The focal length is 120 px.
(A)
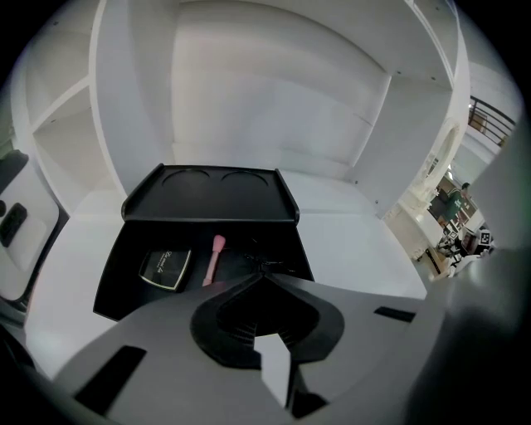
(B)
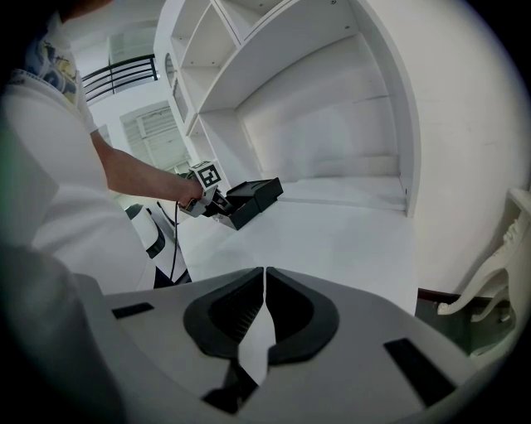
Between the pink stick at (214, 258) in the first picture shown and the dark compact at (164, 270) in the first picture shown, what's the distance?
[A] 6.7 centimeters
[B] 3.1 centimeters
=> [A] 6.7 centimeters
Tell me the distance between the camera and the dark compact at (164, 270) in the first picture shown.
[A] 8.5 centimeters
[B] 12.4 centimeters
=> [B] 12.4 centimeters
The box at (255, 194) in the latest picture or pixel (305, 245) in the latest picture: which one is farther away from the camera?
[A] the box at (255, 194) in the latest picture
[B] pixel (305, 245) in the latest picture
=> [A] the box at (255, 194) in the latest picture
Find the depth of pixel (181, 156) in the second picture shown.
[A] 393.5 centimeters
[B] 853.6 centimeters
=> [A] 393.5 centimeters
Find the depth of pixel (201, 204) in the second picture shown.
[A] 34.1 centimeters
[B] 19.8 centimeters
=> [A] 34.1 centimeters
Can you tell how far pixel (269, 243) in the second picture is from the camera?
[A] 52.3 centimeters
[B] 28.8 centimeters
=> [B] 28.8 centimeters
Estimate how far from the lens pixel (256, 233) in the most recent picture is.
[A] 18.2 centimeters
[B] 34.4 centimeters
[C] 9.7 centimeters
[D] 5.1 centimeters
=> [B] 34.4 centimeters
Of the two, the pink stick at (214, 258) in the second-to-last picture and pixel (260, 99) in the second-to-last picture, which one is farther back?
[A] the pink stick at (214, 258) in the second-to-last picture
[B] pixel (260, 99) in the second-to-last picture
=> [B] pixel (260, 99) in the second-to-last picture
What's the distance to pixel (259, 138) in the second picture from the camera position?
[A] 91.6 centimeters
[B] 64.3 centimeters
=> [B] 64.3 centimeters
